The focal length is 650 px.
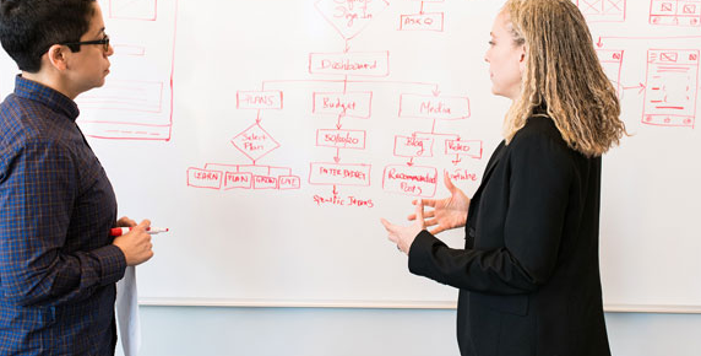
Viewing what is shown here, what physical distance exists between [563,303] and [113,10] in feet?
5.21

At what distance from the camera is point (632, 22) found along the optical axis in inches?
79.4

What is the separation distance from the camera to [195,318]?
2195mm

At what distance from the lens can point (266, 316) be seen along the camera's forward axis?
219cm

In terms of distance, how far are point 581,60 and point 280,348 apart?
1392 millimetres

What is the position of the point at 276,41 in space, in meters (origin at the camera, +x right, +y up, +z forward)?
(-0.23, 0.43, 2.05)

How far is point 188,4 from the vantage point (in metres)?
2.05

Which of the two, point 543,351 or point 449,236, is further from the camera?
point 449,236

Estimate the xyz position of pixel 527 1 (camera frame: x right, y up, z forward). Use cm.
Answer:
(39, 38, 140)

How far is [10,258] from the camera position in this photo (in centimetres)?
129

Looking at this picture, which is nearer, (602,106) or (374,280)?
(602,106)

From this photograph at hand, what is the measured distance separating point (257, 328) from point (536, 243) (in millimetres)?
1176

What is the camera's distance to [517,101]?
1407mm

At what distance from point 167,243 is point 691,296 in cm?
175

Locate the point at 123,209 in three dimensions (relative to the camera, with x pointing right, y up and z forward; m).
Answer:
(-0.74, -0.10, 2.13)

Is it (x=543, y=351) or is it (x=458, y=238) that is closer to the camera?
(x=543, y=351)

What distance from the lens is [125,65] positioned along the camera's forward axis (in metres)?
2.07

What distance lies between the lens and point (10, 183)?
1.28 meters

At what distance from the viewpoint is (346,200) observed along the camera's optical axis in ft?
6.92

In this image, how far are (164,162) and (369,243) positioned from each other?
71cm

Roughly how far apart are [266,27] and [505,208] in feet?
3.43
